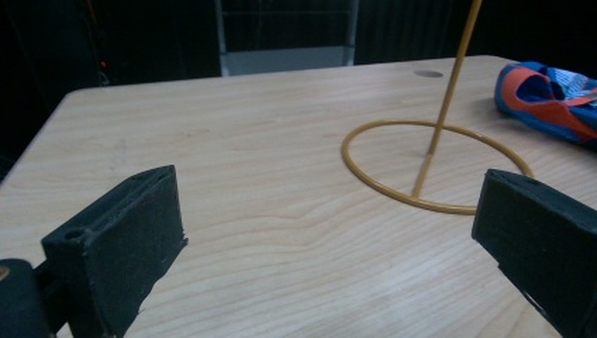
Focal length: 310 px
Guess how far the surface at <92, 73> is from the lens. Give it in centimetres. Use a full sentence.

Seen from the camera, the surface at <92, 73> lies at a depth of 119.6 cm.

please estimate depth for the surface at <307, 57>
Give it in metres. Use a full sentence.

In this image, the depth of the surface at <307, 57> is roughly 1.865 m.

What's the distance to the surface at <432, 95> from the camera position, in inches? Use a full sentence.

In camera coordinates, the surface at <432, 95> has a depth of 17.3 in.

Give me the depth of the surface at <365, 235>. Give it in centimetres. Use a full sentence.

In this image, the depth of the surface at <365, 235> is roughly 19.5 cm.

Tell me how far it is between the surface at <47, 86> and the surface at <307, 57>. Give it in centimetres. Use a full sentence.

The surface at <47, 86> and the surface at <307, 57> sit about 129.2 cm from each other.

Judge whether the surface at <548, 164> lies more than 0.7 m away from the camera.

no

